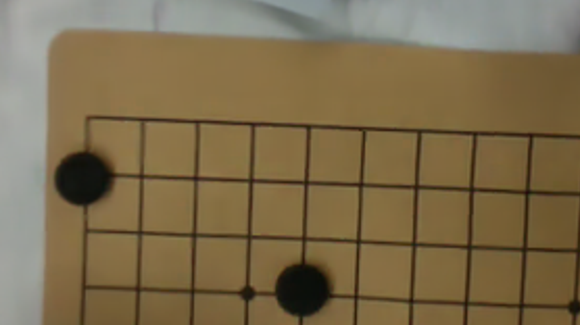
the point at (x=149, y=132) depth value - 0.379 m
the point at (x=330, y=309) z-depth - 0.392 m
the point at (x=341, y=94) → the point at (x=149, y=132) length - 0.079 m
